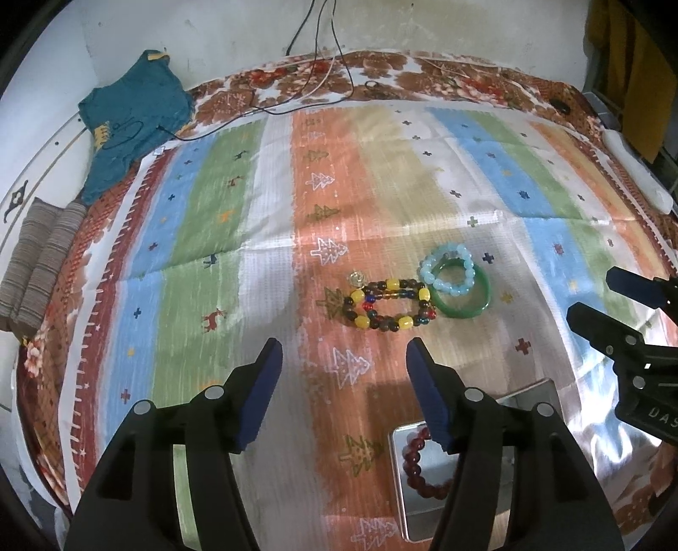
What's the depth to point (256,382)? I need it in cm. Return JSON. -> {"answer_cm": 8.6}
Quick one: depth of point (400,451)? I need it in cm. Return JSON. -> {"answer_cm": 18.3}
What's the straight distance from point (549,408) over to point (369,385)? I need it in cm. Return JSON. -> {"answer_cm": 17.5}
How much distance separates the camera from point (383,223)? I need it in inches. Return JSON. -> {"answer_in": 12.4}
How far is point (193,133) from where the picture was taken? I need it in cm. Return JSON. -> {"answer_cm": 51.7}
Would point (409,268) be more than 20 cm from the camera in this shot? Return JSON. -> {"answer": true}
